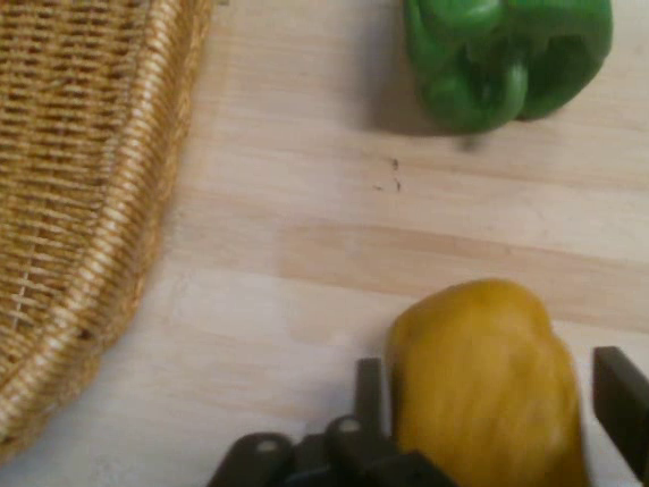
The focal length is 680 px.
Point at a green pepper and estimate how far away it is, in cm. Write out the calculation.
Location: (505, 56)
Edge pixels: (412, 66), (600, 66)
Apparent size = 600 - 412 = 188 px
Physical size: about 6.2 cm
Distance = focal length * physical size / apparent size = 680 * 6.2 / 188 = 22.4 cm
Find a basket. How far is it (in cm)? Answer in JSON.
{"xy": [67, 192], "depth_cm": 25.9}
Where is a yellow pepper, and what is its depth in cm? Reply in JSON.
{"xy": [487, 386], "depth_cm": 16.2}
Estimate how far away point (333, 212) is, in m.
0.250
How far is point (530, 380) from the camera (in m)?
0.161
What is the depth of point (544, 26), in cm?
19.9
